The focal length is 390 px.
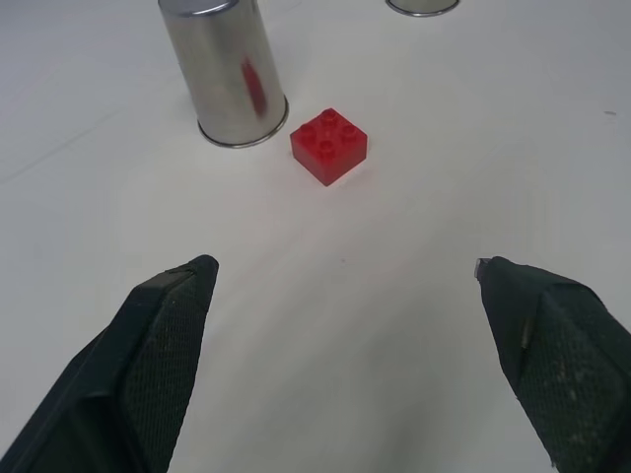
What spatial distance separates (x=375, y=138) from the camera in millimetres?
243

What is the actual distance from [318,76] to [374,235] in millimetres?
134

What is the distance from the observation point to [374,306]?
187 mm

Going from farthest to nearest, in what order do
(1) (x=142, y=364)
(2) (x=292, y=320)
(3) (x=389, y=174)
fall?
(3) (x=389, y=174) → (2) (x=292, y=320) → (1) (x=142, y=364)

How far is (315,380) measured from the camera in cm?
17.1

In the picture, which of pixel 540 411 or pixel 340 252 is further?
pixel 340 252

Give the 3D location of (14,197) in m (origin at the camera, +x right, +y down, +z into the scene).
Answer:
(-0.198, -0.027, 0.252)

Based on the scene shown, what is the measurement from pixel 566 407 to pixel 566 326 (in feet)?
0.047

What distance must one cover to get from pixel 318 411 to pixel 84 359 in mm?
121

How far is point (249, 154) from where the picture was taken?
247mm

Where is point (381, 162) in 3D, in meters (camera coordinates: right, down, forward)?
(0.039, -0.046, 0.233)

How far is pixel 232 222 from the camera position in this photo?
0.732ft

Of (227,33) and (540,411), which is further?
(227,33)

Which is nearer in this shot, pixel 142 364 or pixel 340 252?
pixel 142 364

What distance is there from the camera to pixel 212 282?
0.333 ft

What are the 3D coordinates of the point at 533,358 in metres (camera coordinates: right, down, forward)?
(0.042, 0.023, 0.074)

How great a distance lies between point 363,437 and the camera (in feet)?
0.502

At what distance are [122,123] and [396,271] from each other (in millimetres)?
217

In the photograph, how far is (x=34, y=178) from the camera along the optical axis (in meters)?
0.258

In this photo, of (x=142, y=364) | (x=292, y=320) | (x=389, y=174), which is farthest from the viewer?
(x=389, y=174)

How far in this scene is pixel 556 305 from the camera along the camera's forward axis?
68 millimetres

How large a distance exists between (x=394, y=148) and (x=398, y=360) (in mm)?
130
